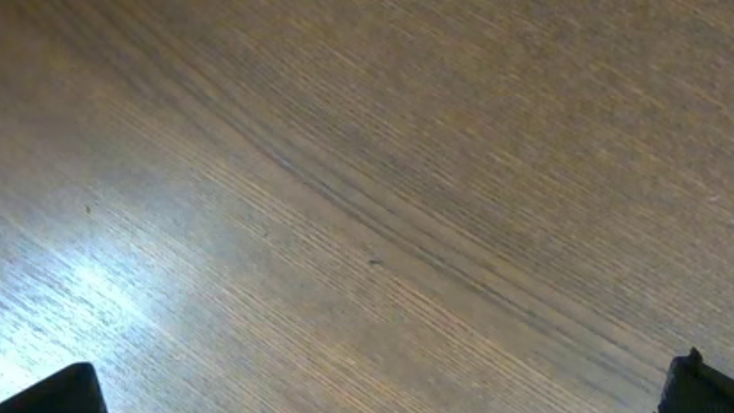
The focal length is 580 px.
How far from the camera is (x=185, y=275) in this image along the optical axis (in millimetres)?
293

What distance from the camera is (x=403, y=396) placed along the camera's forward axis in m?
0.269

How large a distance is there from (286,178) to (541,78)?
123mm

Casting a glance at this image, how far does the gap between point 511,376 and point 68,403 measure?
0.669ft

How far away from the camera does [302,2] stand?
0.851 ft

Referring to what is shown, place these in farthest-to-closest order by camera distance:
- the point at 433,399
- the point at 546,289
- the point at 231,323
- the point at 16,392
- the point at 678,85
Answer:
the point at 16,392, the point at 231,323, the point at 433,399, the point at 546,289, the point at 678,85

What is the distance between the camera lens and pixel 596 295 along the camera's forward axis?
9.44 inches

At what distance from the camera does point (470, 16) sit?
24.0cm

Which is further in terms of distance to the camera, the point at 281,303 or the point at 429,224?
the point at 281,303

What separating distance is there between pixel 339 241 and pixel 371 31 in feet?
0.316

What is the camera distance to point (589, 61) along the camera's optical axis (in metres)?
0.229

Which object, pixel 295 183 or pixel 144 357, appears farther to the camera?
pixel 144 357

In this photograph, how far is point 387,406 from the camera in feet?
0.893

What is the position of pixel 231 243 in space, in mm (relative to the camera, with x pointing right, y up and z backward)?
(-66, -18, -284)

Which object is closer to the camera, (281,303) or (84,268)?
(281,303)

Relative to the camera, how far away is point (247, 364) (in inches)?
11.41

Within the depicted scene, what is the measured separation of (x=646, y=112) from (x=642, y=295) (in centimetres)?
7.5

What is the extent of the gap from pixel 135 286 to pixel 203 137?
8.7 centimetres

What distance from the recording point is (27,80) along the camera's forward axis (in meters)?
0.305

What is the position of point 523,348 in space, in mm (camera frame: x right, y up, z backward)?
(69, -62, -251)

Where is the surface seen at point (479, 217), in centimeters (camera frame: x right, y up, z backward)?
(4.9, -0.5, -24.9)

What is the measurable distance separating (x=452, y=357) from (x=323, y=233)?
8.2cm

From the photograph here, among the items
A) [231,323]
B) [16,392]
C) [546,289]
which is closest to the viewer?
[546,289]
